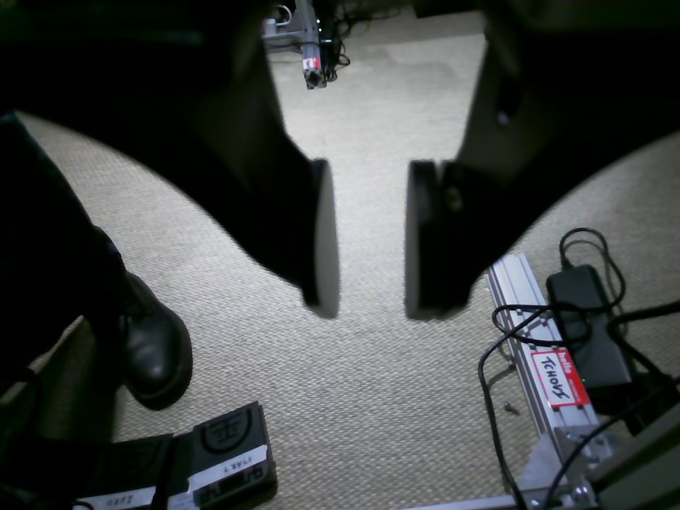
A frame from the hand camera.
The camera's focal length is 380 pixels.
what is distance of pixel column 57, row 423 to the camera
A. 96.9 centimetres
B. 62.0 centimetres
B
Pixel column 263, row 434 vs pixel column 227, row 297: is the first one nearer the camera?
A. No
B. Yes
B
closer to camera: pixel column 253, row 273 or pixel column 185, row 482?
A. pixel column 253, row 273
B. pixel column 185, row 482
B
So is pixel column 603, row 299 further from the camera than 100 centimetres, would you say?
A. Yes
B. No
B
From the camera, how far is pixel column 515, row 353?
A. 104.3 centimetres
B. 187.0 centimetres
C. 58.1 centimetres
C
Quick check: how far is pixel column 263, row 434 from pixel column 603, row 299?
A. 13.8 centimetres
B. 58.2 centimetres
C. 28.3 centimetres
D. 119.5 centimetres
B
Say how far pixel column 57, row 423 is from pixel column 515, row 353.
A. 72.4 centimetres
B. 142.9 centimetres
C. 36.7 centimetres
A
